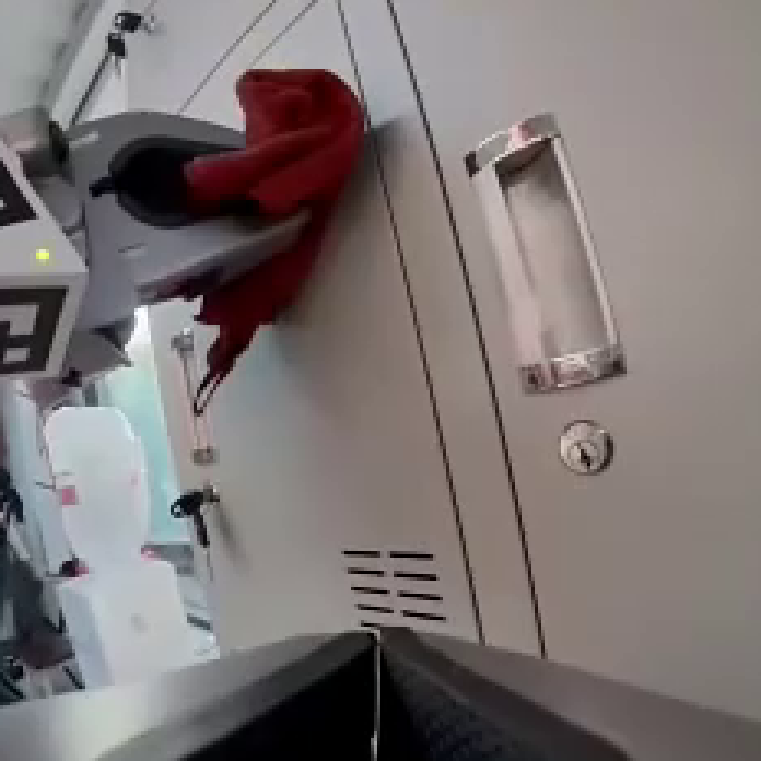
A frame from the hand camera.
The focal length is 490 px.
1. Teleop here, how wide is the metal handle so I can set the jaws? Answer in a sentence.
Measured across, the metal handle comes to 38 millimeters.
2. Which is nearest the camera out of the grey locker door and the keyhole? Answer in a sentence.
Of the grey locker door and the keyhole, the camera is closer to the keyhole.
3. How far does the cloth lie from the point of view of this shot? Answer in a sentence.
Relative to the camera, the cloth sits at a depth of 198 millimeters.
